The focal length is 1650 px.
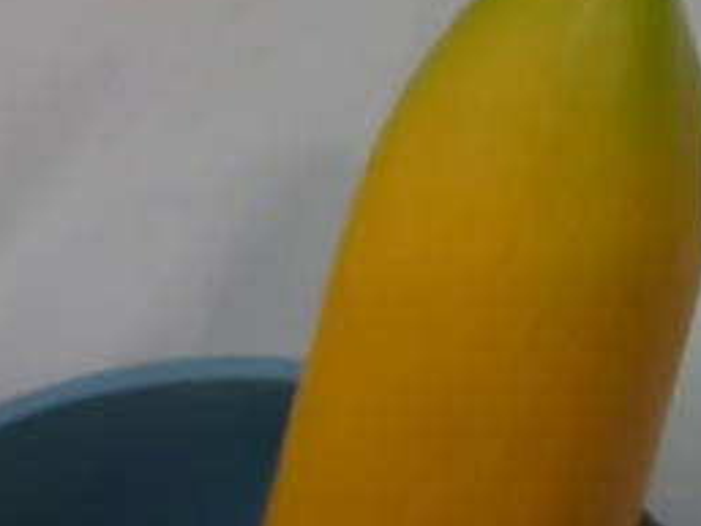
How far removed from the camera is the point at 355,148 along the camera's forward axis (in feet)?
0.93

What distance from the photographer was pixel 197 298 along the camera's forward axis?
0.28 meters

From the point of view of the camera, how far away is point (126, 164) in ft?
0.95

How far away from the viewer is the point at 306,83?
0.29m

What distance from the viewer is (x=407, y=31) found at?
0.29 metres

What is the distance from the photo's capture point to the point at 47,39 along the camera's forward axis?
30.2 cm
